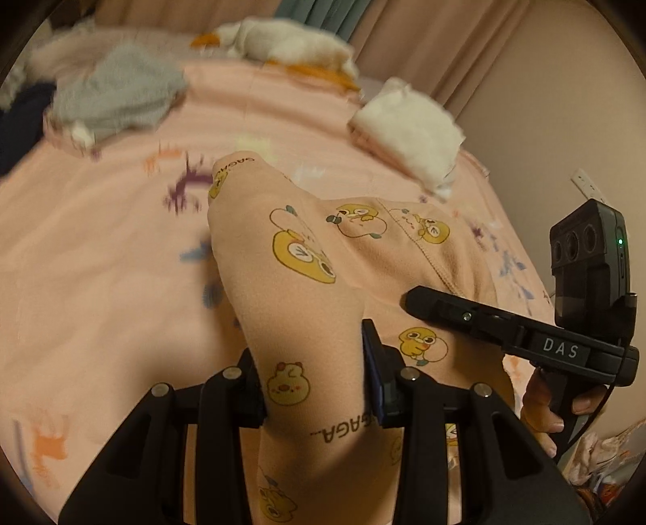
what depth is the surface at [295, 401] at
6.7 cm
Out of the surface at [158, 227] and the surface at [153, 297], which is closer in?
The surface at [153, 297]
From where this photo was taken, how far away is the surface at [303, 59]?
50.4 cm
